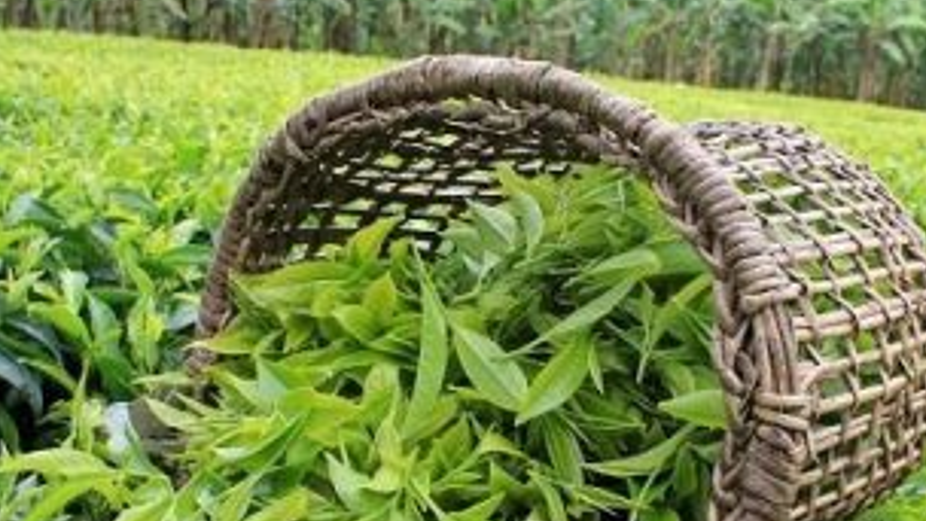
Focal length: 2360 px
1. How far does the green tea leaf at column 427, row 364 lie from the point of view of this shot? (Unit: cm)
145 cm
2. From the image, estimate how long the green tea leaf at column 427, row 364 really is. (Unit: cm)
9 cm
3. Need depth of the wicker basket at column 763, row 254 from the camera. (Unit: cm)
131 cm
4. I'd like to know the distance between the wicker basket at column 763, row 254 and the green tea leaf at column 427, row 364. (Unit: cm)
24 cm
